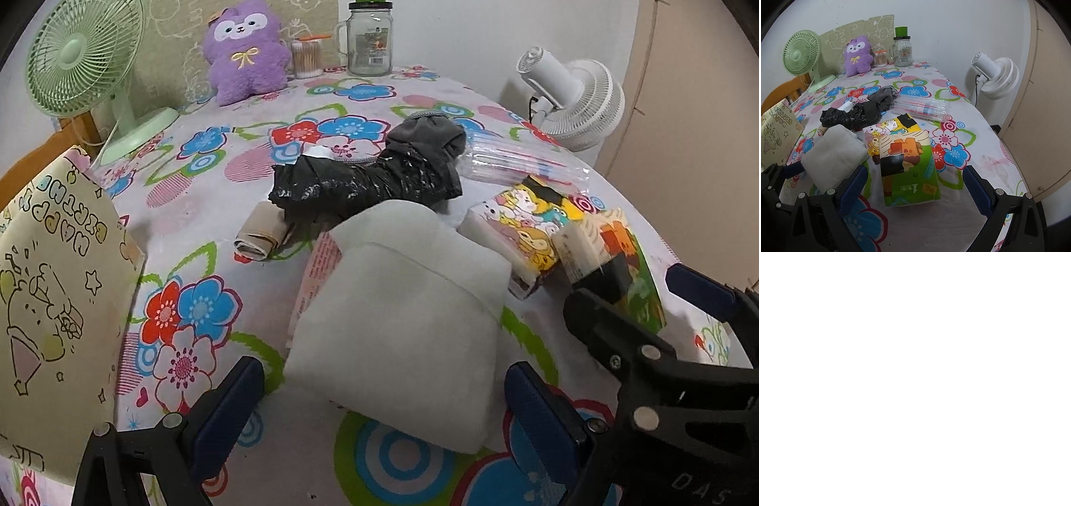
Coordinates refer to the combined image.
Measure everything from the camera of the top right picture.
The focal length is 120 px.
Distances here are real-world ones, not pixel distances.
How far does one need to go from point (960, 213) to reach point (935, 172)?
5.9 centimetres

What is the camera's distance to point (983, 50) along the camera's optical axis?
542 mm

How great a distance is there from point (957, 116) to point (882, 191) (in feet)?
0.581

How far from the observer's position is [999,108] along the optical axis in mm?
920

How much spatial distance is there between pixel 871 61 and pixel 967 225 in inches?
24.08

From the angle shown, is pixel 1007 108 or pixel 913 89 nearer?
pixel 913 89

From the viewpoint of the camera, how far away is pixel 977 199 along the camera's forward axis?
0.242 feet

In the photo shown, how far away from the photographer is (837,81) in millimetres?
427

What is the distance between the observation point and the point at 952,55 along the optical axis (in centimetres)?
57.2

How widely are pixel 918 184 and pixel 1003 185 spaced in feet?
0.385

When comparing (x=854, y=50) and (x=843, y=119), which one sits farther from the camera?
(x=854, y=50)

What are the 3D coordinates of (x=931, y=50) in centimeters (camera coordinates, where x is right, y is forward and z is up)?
(8.7, 54.0, 45.5)

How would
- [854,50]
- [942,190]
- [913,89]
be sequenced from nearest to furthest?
1. [942,190]
2. [913,89]
3. [854,50]

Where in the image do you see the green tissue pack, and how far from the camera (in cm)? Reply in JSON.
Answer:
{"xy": [910, 174], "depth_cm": 10.4}

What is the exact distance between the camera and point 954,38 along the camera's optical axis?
1.614ft

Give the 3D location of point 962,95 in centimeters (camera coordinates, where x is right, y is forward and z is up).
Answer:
(12.1, 27.5, 9.3)

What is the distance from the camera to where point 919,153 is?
11.2 cm

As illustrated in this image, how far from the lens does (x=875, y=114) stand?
0.630 feet
